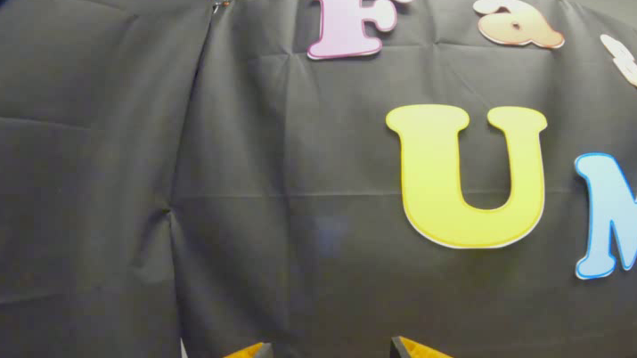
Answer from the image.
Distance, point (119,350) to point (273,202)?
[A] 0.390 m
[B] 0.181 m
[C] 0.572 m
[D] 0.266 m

C

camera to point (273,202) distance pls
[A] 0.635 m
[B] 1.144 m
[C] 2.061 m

A

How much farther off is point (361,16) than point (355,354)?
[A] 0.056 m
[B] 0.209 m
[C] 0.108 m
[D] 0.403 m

B

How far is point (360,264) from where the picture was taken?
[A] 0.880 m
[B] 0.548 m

B

